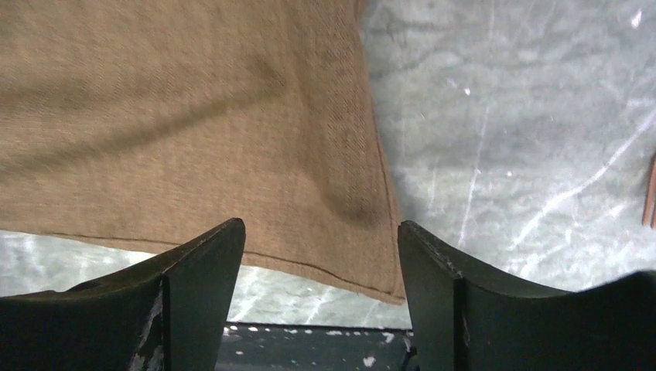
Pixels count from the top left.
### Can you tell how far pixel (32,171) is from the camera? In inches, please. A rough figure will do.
It's about 7in away.

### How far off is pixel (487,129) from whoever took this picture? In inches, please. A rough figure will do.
About 7in.

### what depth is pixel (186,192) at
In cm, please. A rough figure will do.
Roughly 19cm.

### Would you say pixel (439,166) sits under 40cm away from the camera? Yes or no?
Yes.

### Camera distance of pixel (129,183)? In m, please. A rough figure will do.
Pixel (129,183) sits about 0.19m away.

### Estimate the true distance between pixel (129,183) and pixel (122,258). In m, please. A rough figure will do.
About 0.06m.

